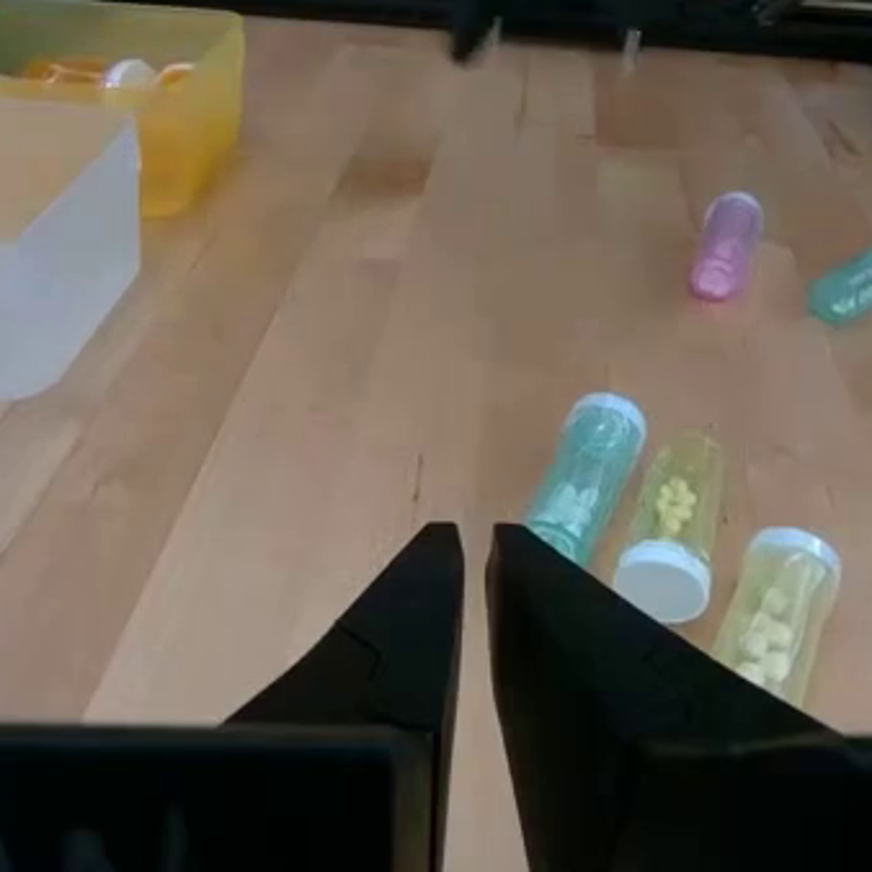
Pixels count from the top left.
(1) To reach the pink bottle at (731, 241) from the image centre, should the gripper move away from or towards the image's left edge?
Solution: away from
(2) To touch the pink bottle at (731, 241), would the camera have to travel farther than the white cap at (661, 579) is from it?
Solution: yes
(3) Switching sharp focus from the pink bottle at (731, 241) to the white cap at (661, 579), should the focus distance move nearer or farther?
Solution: nearer
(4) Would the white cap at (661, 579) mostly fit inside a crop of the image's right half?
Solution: yes
